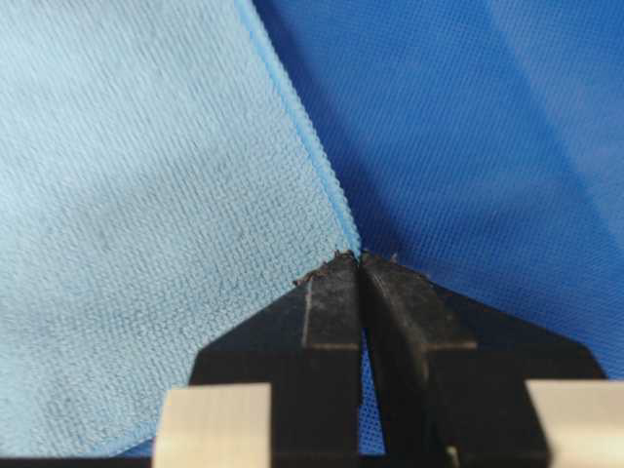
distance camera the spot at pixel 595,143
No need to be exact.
17cm
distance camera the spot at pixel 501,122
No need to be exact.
18cm
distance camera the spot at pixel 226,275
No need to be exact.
17cm
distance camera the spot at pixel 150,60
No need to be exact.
17cm
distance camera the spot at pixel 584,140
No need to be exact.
17cm
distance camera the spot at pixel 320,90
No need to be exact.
18cm
